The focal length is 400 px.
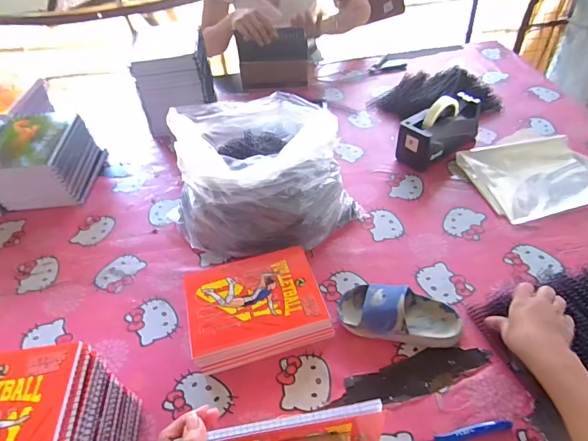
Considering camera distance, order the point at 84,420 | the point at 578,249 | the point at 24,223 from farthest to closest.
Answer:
the point at 24,223
the point at 578,249
the point at 84,420

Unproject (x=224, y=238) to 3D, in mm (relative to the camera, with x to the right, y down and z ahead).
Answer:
(-119, 30, 681)

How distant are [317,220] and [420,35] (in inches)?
66.36

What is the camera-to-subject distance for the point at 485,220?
750 mm

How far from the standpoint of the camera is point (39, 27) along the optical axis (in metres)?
1.65

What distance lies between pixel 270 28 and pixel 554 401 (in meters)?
1.02

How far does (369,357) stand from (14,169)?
774mm

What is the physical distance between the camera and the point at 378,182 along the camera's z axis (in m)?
0.84

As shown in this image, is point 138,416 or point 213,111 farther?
point 213,111

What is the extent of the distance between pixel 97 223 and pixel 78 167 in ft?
0.50

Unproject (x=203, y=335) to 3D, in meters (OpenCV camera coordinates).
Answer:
(-0.128, 0.162, 0.562)

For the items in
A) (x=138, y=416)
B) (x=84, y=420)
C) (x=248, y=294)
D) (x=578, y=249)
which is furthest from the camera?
(x=578, y=249)

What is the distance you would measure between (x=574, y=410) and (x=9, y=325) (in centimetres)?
79.7

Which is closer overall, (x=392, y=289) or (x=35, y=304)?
(x=392, y=289)

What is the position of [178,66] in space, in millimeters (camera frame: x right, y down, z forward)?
(-269, -360, 931)

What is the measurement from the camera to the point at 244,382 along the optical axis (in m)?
0.56

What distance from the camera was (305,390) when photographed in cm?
54.6

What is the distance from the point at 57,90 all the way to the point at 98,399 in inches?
68.76

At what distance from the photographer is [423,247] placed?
0.71 m

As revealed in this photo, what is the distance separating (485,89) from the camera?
3.386 ft

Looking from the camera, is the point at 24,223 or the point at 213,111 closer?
the point at 213,111

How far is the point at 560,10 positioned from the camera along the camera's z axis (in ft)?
6.46

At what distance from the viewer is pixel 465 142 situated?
0.90 meters
